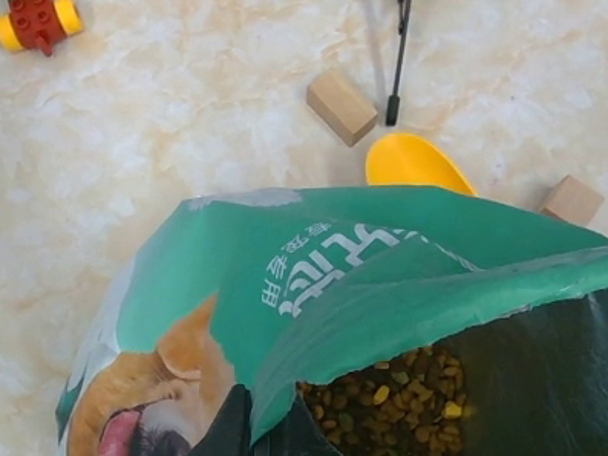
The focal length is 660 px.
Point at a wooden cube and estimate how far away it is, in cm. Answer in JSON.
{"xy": [346, 110], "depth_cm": 47.4}
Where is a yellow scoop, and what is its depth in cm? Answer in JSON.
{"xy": [405, 158], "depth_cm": 44.5}
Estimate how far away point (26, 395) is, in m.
0.481
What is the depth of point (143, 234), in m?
0.493
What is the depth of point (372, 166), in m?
0.452
